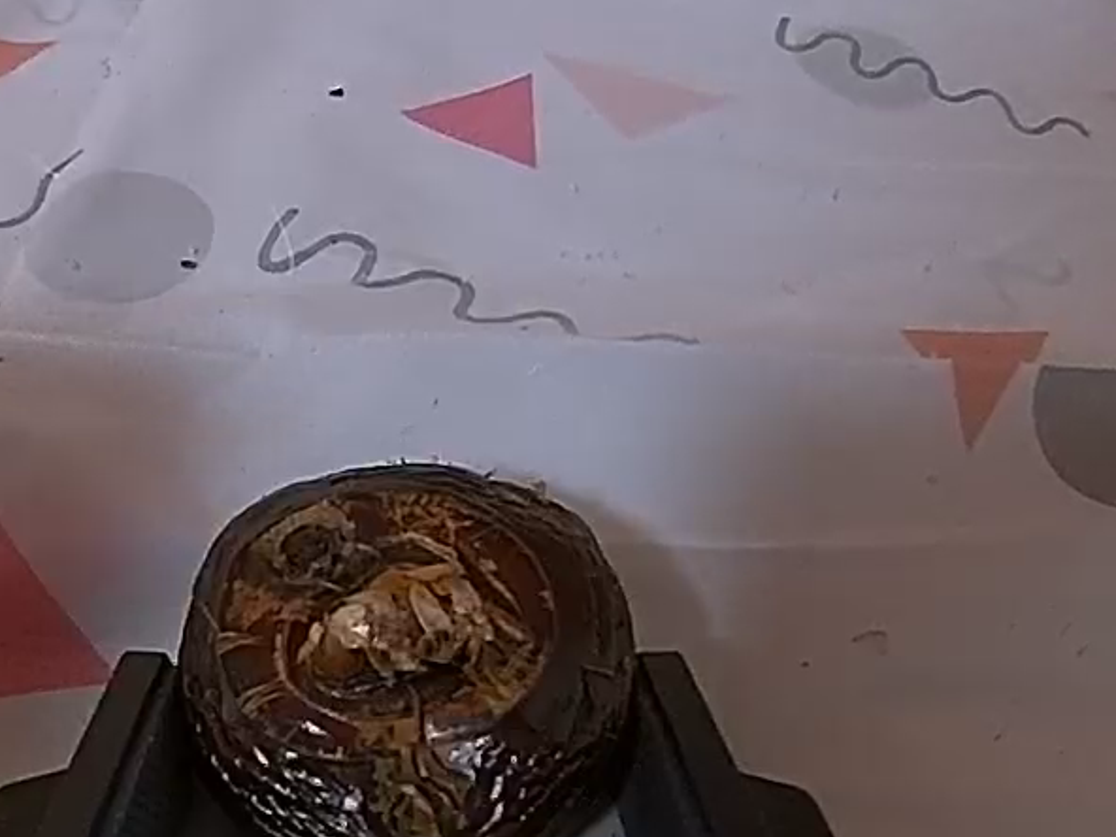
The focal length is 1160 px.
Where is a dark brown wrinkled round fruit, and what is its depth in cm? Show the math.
Position in the image: (406, 653)
Edges: (183, 689), (630, 689)
Size in the image = 630 − 183 = 447 px
Physical size ≈ 4.2 cm
Depth = focal length × physical size ÷ size in the image = 1160 × 4.2 ÷ 447 = 10.9 cm
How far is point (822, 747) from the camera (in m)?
0.12
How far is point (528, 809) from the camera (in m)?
0.10
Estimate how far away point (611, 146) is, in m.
0.20
